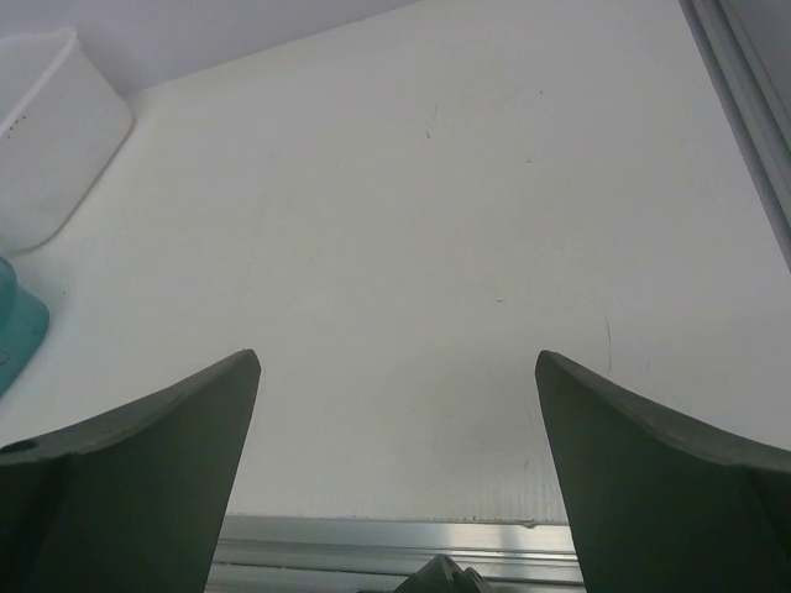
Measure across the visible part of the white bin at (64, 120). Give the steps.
Actual size ≈ 28.8 cm
Opposite edges: (66, 29), (66, 219)
Size in pixels = 219 − 29 = 190 px
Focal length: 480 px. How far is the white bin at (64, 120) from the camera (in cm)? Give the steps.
Depth = focal length × actual size ÷ size in pixels = 480 × 28.8 ÷ 190 = 72.8 cm
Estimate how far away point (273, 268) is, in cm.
54.1
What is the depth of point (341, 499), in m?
0.394
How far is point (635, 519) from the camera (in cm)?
8.4
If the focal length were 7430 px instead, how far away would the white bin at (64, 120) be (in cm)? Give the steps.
Depth = focal length × actual size ÷ size in pixels = 7430 × 28.8 ÷ 190 = 1126.2 cm
